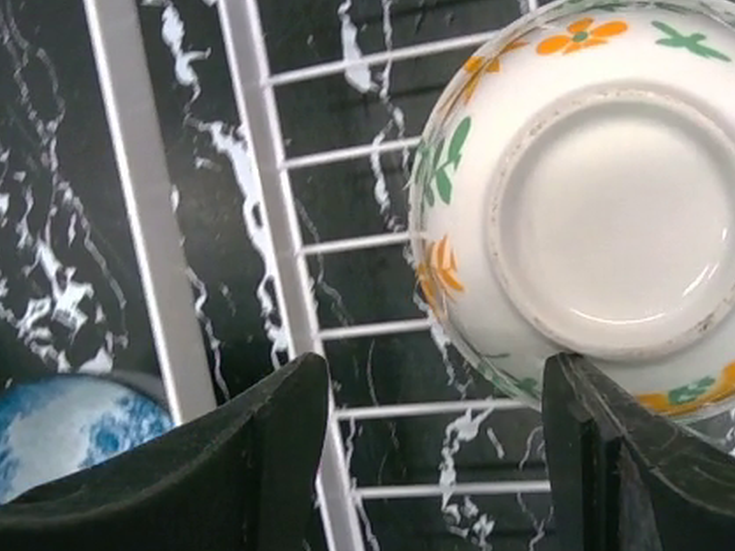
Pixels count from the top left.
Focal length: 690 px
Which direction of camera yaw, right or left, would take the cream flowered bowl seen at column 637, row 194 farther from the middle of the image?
Left
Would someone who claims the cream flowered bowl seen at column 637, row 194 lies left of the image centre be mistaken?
Yes
